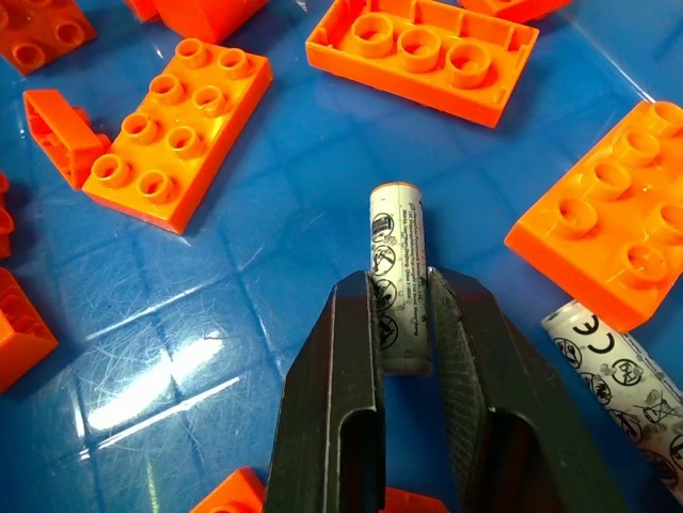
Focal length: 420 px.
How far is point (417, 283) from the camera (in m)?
0.097
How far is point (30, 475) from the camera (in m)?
0.099
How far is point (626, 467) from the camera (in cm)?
9.1
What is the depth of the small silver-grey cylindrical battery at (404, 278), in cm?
9.5
